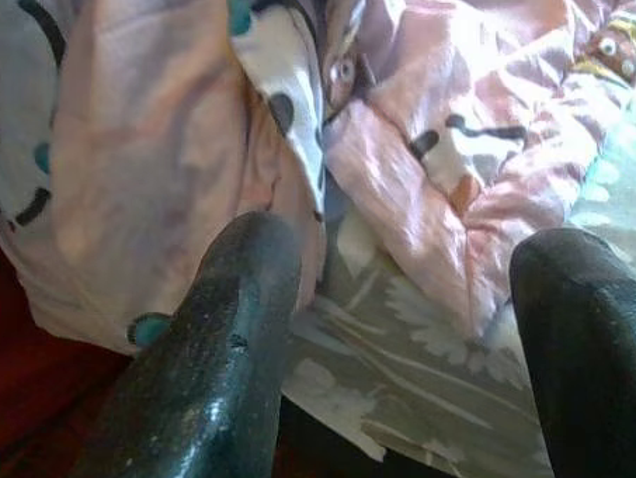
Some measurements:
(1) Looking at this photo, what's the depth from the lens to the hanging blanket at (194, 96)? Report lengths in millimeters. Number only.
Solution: 324
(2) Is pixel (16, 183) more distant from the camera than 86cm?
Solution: no
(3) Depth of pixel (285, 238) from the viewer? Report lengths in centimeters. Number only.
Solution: 9.5
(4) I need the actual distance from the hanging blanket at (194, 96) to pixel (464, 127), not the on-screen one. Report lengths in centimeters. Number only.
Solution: 15.5
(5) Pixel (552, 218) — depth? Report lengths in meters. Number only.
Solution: 0.302
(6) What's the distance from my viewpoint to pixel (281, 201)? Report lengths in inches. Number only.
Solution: 12.9
